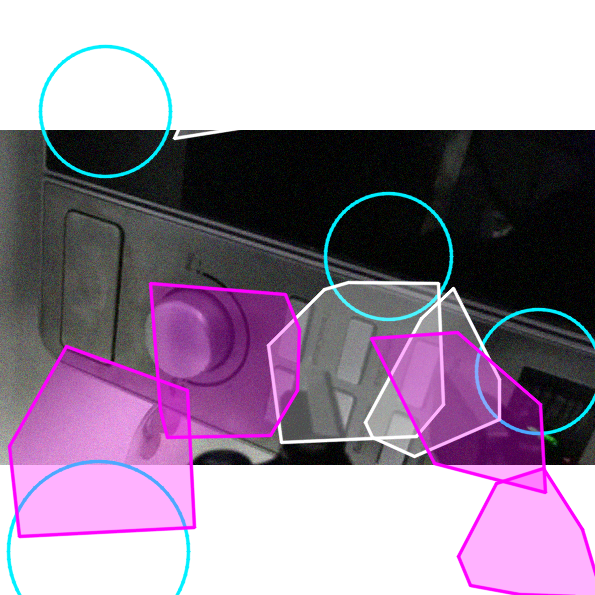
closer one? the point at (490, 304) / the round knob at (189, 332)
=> The point at (490, 304)
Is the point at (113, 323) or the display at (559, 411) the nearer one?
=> The display at (559, 411)
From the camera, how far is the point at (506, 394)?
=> 19.7 centimetres
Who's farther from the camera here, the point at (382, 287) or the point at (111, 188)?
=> The point at (111, 188)
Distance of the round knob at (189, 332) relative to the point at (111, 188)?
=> 5.9 centimetres
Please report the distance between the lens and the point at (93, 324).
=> 25.9 centimetres
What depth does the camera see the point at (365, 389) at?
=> 21.6 centimetres
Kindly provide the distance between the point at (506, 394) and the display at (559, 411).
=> 1.5 centimetres
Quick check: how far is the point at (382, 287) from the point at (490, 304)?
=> 3.2 centimetres
